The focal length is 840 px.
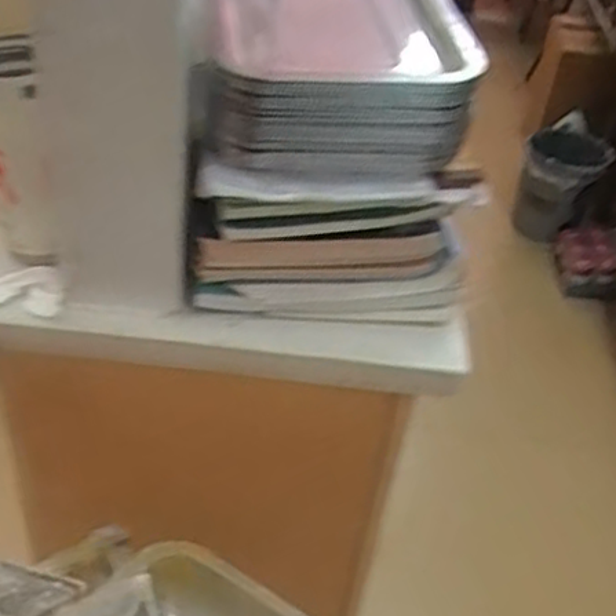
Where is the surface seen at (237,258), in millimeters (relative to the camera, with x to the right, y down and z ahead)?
(-55, -38, 649)

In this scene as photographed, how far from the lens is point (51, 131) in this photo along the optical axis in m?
0.61

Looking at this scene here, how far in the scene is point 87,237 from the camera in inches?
25.92

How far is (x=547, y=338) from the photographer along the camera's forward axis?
6.995 feet

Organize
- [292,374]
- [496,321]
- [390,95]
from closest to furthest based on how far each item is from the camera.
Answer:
[390,95] → [292,374] → [496,321]

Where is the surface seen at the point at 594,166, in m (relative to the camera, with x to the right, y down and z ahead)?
(0.791, -0.392, 2.429)

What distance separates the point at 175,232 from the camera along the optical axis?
2.129ft

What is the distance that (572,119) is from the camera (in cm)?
267.8

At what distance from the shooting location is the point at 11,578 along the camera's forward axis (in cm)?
49.9

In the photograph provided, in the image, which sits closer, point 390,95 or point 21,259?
point 390,95

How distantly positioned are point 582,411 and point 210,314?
4.966ft

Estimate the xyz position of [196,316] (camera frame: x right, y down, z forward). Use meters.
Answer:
(-0.089, 0.007, 0.664)

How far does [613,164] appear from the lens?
248.2 centimetres

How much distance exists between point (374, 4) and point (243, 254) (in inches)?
9.10

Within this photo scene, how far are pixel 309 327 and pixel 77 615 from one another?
0.904 ft

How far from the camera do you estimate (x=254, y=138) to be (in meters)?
0.58

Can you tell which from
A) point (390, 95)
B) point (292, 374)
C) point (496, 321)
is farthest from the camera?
point (496, 321)

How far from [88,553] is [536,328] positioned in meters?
1.60

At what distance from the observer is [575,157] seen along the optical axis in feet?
8.29

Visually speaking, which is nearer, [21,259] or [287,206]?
[287,206]

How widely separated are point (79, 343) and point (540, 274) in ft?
6.34

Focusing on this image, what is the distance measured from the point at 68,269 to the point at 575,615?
4.749ft

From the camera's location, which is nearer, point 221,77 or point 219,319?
point 221,77
